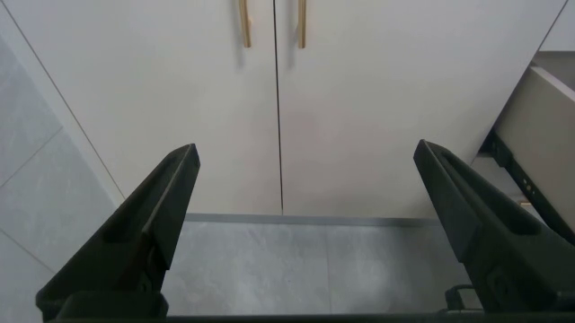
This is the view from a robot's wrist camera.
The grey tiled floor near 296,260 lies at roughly 835 millimetres from the camera.
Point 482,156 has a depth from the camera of 622 millimetres.
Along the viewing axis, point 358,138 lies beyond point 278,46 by 130 millimetres.
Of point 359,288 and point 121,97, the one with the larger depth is point 359,288.
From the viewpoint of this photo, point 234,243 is 871 millimetres away.
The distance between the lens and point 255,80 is 513 millimetres.
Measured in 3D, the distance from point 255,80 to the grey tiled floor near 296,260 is 536 millimetres.
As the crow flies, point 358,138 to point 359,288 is 425 millimetres.
